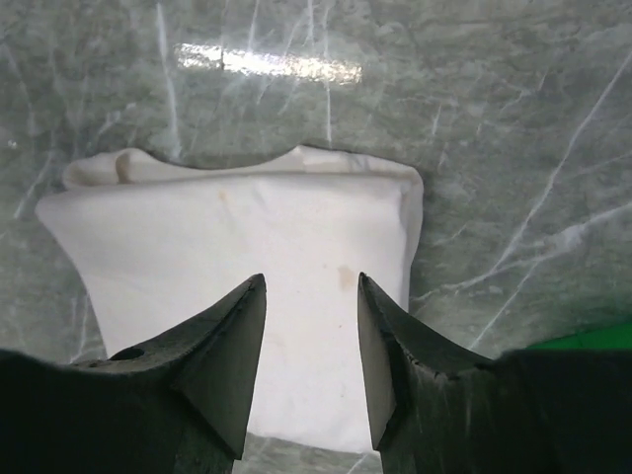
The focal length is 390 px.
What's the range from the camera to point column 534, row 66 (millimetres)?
Point column 534, row 66 sits about 205 mm away.
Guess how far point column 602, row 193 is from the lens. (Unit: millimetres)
Estimated at 220 mm.
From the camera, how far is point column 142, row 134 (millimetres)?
About 274 mm from the camera.
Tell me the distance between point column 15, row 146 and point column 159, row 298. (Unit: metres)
About 0.171 m, straight-line.
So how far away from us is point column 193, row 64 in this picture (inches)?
Looks like 9.7 in.
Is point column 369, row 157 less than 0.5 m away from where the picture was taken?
yes
